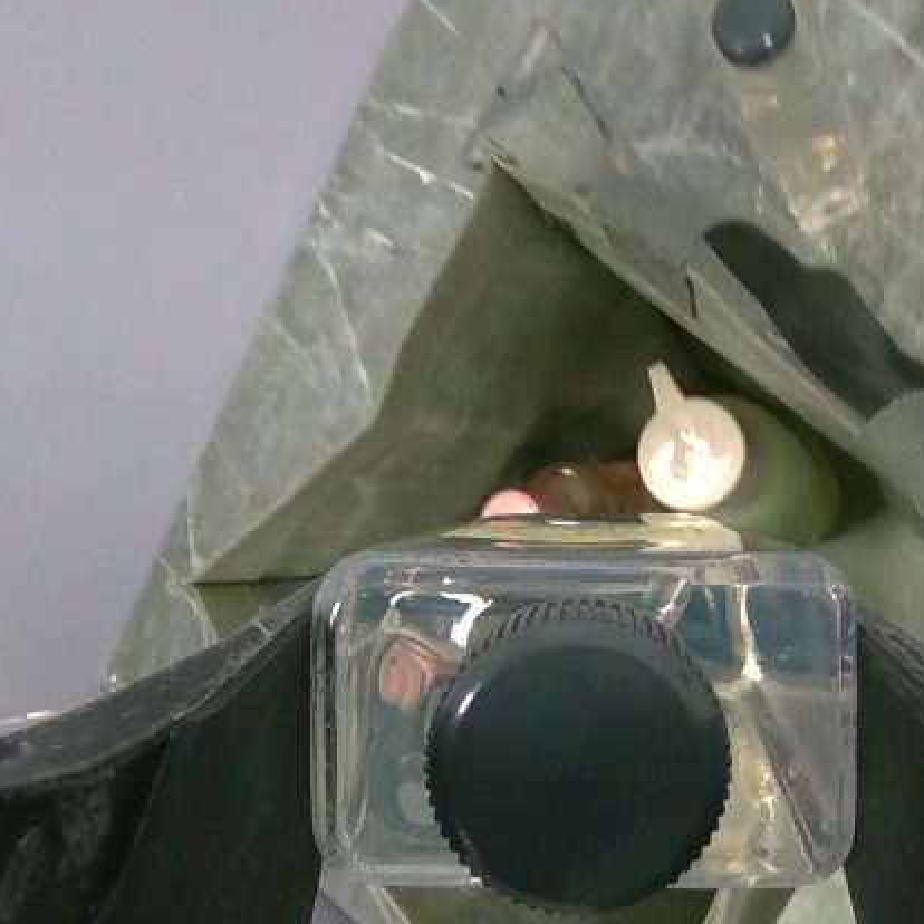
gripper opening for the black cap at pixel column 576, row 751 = 3 cm.
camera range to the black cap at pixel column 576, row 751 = 10 cm.
